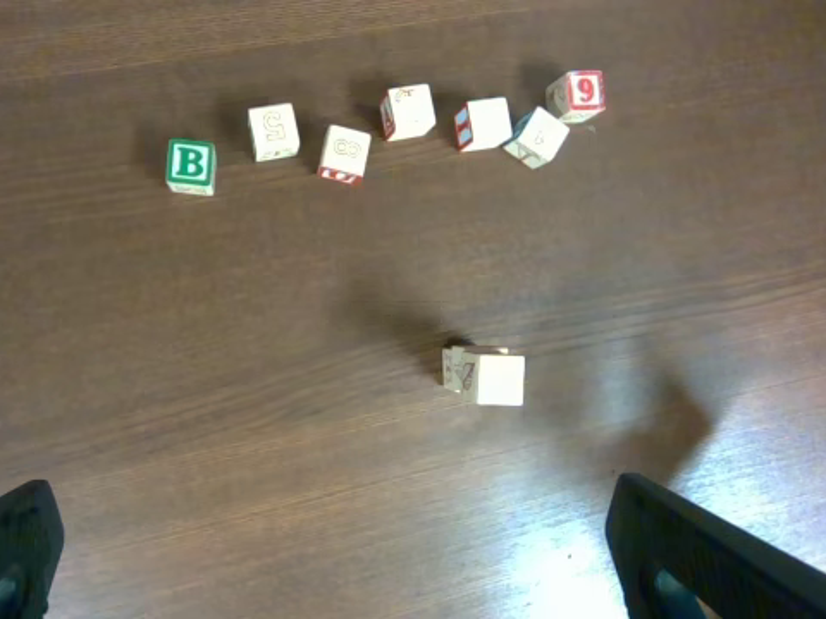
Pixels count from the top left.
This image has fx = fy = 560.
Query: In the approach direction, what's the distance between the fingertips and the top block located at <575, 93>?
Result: Approx. 37.7cm.
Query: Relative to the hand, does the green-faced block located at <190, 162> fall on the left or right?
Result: Left.
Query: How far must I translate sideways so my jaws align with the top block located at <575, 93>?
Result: Right: 17.8cm.
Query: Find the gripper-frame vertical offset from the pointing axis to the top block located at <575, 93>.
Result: Up: 3.5cm.
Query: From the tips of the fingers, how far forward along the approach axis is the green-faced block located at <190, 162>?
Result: Approx. 30.9cm.
